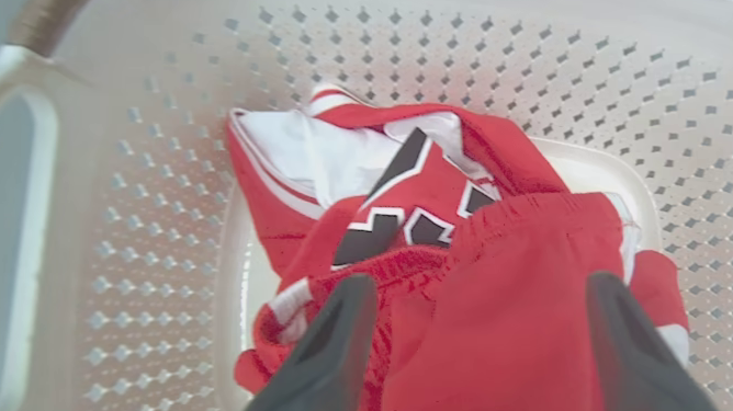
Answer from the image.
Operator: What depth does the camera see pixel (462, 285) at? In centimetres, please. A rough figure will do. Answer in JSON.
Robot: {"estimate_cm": 16}
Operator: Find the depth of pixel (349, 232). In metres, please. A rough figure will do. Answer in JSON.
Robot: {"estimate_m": 0.23}
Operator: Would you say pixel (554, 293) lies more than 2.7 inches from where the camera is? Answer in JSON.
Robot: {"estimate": true}
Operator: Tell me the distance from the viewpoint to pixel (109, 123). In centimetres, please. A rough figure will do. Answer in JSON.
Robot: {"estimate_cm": 22}
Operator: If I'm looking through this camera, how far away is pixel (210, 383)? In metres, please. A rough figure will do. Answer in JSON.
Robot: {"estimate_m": 0.29}
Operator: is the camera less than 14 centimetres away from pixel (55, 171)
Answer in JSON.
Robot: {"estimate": false}
